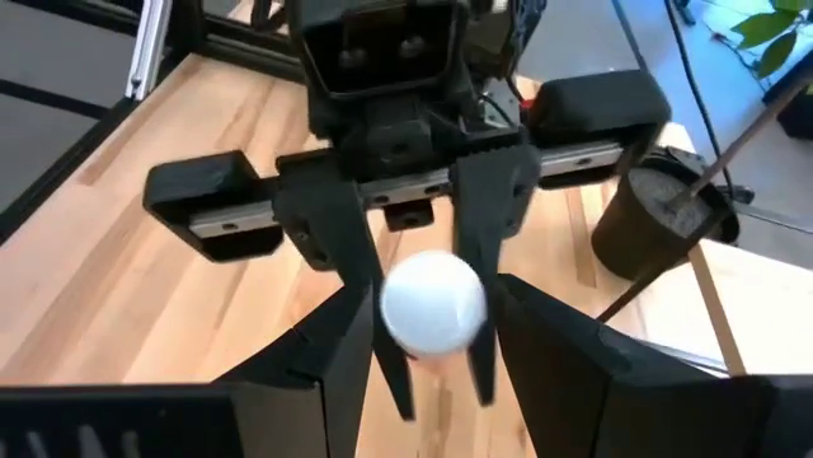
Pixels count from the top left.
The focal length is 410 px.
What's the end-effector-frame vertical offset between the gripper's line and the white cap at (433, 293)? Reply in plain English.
Looks like 0.2 cm up.
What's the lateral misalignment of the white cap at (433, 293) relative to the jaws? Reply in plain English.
Something like 0.3 cm to the left.
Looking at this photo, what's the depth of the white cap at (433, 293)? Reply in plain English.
Maybe 10.6 cm.
